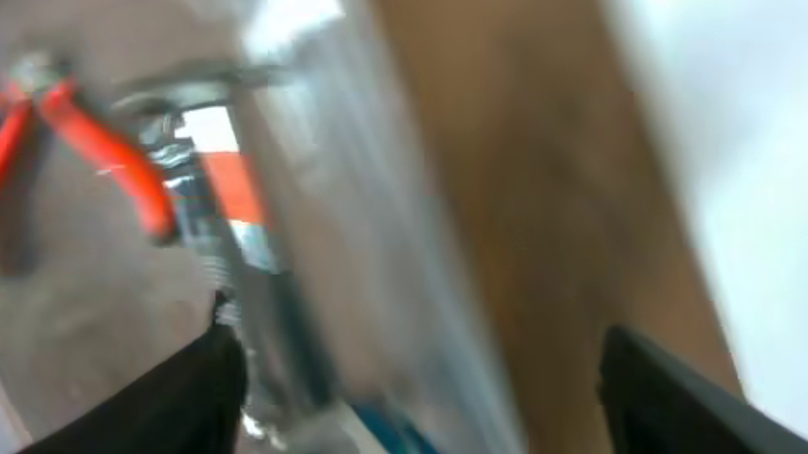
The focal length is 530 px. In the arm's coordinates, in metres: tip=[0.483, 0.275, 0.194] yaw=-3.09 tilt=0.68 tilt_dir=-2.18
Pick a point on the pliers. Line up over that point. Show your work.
Pliers: at (108, 151)
Where the gripper would land: (248, 273)
Error right in the image ≈ -0.067 m
Error up in the image ≈ 0.060 m
Image right, in the arm's axes = (cos(yaw), sin(yaw)) = (cos(-3.09), sin(-3.09)) = (-0.999, -0.052)
Image up, in the arm's axes = (-sin(yaw), cos(yaw)) = (0.052, -0.999)
Move = error right × image right + error up × image up = -0.067 × (-0.999, -0.052) + 0.060 × (0.052, -0.999) = (0.070, -0.056) m
Goal = tip + move = (0.483, 0.275) + (0.070, -0.056) = (0.553, 0.219) m
Length of the move = √(0.070² + (-0.056)²) = 0.090 m
Lined up before moving (within 0.02 m)? 0.090 ≥ 0.02, so no
